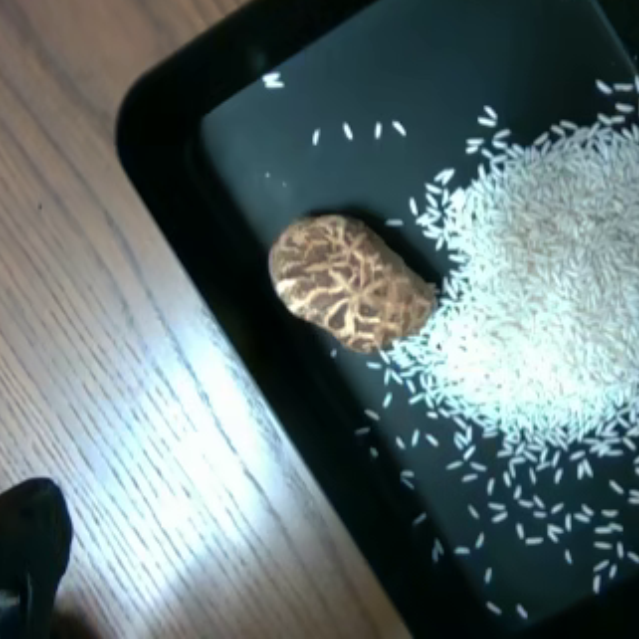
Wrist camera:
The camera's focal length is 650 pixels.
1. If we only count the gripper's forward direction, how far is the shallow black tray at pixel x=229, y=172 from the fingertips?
182 mm forward.
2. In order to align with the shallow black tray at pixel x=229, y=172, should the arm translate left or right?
Left, no doubt.
